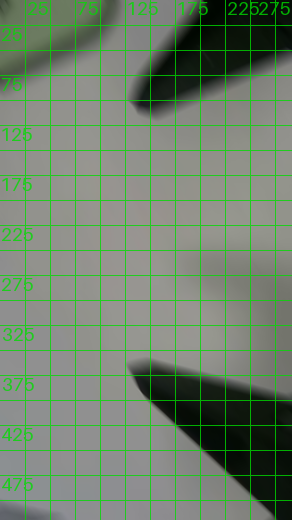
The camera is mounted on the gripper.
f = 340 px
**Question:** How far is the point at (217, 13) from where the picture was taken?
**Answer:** 3.3 inches

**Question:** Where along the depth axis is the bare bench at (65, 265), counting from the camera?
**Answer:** 12.1 inches

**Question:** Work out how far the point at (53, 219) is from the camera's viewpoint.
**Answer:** 12.1 inches

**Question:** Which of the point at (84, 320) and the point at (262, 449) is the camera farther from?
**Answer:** The point at (84, 320)

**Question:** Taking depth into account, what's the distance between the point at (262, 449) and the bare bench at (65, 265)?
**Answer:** 10.2 inches

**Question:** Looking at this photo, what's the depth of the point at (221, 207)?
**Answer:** 9.6 inches

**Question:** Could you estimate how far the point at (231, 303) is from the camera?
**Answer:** 9.7 inches

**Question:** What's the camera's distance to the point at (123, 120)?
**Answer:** 10.7 inches

